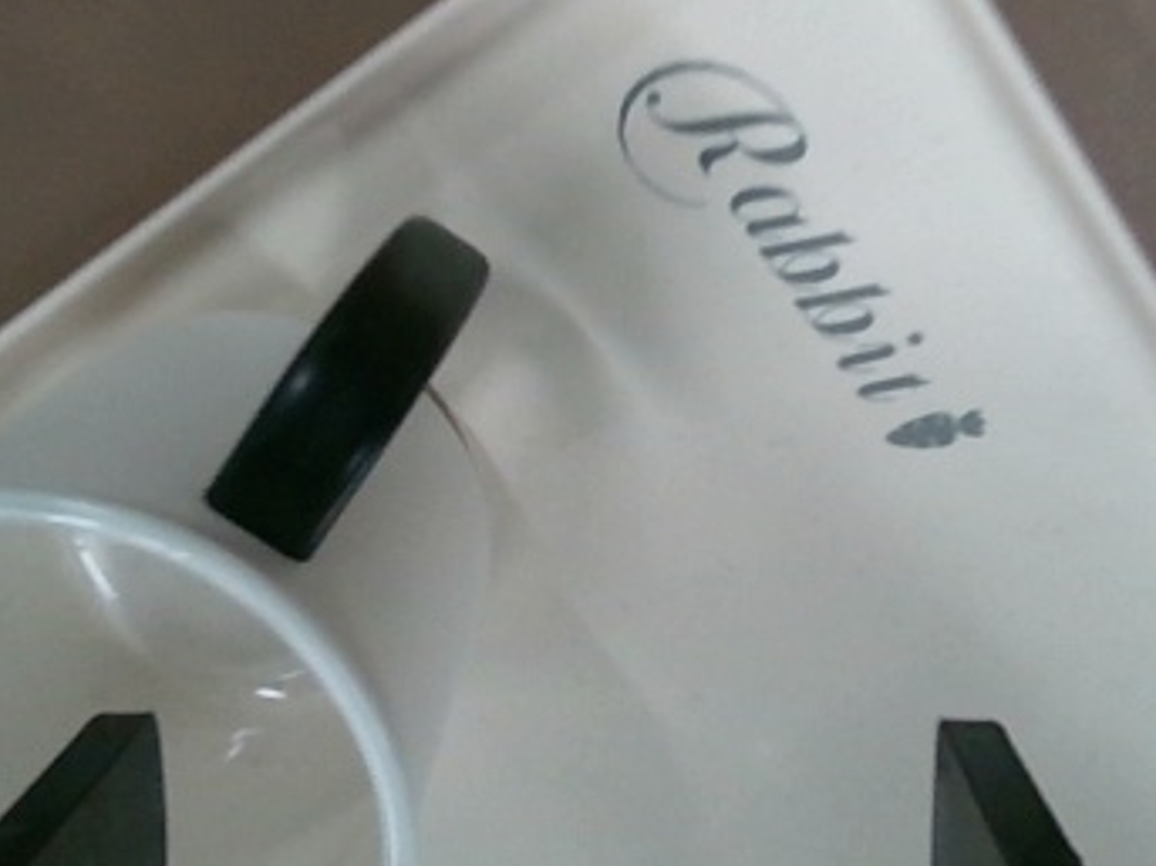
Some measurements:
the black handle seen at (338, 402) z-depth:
164 mm
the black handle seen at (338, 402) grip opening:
15 mm
